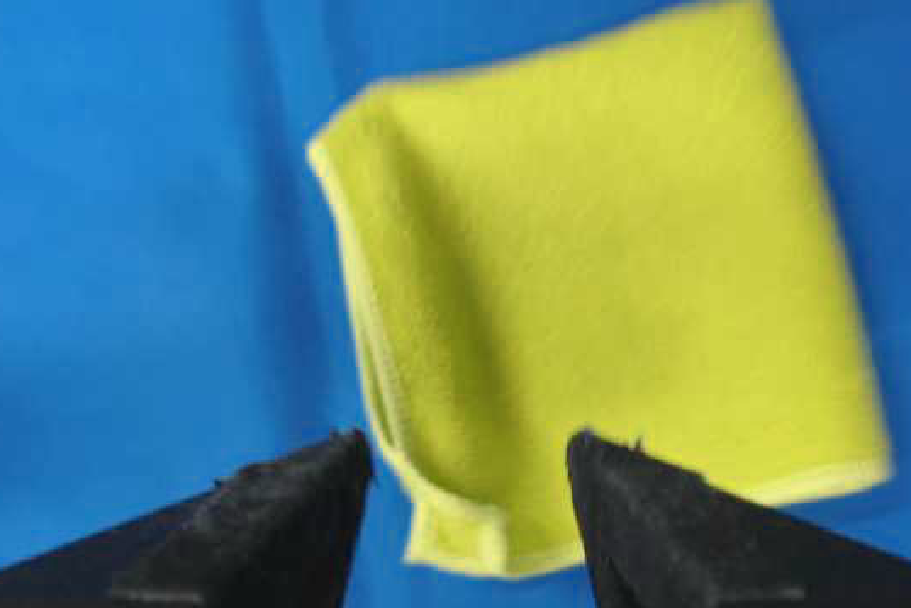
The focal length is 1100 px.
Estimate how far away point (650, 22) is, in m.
0.333
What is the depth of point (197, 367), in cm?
35.2
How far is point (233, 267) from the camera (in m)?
0.357
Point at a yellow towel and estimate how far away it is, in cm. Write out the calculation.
Position in the image: (587, 233)
Edge pixels: (358, 353), (835, 232)
Size in the image = sqrt((835 - 358)^2 + (353 - 232)^2) = 492 px
Physical size ≈ 14.3 cm
Depth = focal length * physical size / size in the image = 1100 * 14.3 / 492 = 32.0 cm
